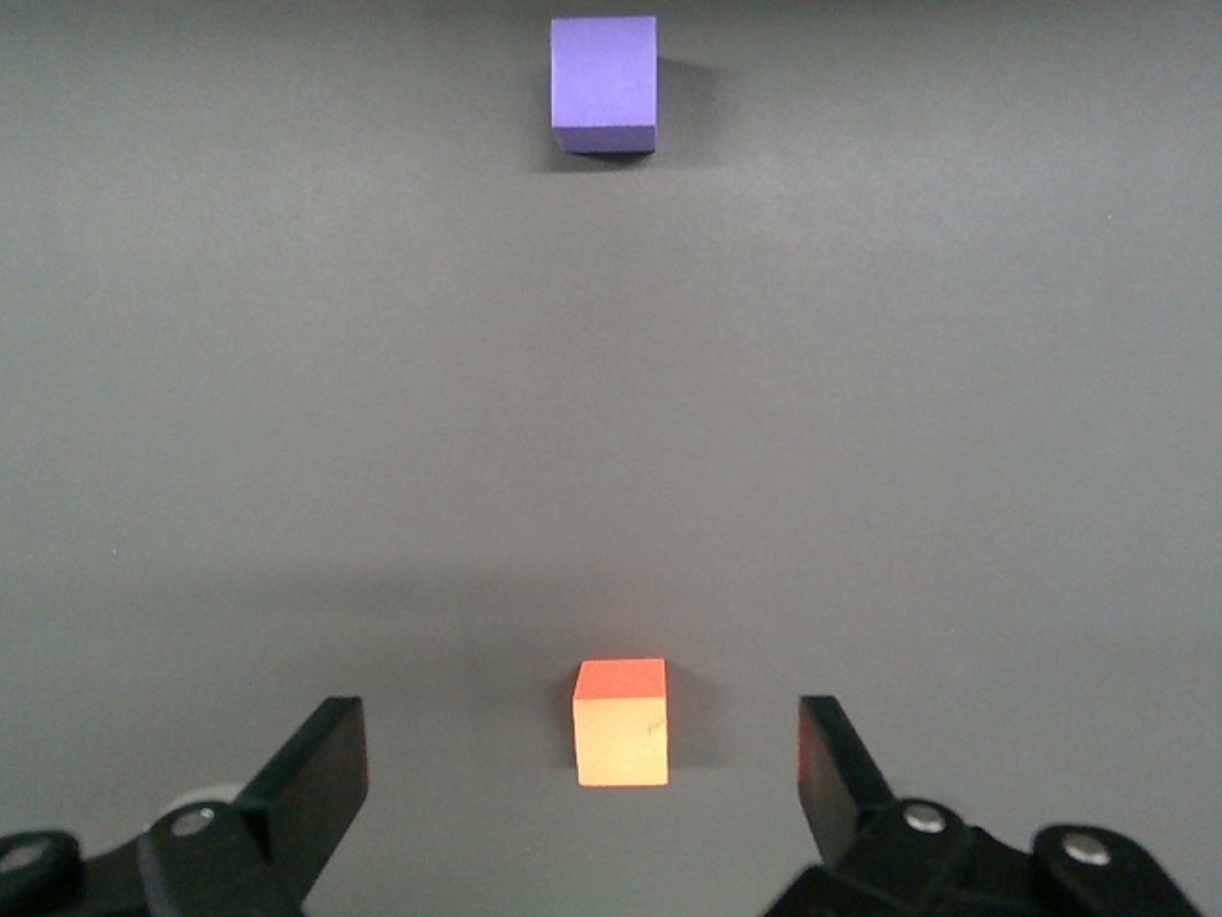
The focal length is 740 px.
In OpenGL-style texture coordinates with v = 0 at the bottom of the image, which has the greater v, the orange block located at 621,723 or the purple block located at 604,85?
Answer: The purple block
Using the usual image convention with the origin at the top-left corner, which has a greater row index: the orange block located at 621,723 or the purple block located at 604,85?
Answer: The orange block
